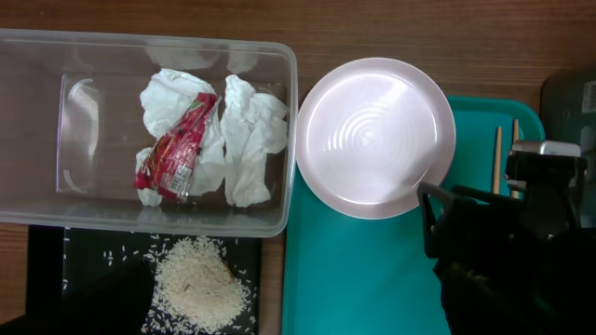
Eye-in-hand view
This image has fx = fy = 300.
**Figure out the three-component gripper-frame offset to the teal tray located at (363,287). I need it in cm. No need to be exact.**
To get to the teal tray located at (363,287): 8 cm right, 23 cm down and 20 cm forward.

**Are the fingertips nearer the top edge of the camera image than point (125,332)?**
Yes.

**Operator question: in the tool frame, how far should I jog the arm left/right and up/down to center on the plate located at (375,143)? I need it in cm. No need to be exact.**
In the tool frame, pointing the fingers straight at the plate located at (375,143) calls for a shift of 9 cm right and 6 cm down.

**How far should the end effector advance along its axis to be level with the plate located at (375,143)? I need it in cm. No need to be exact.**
28 cm along the approach axis.

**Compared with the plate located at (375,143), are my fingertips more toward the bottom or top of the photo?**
The fingertips are closer to the bottom edge than the plate located at (375,143).

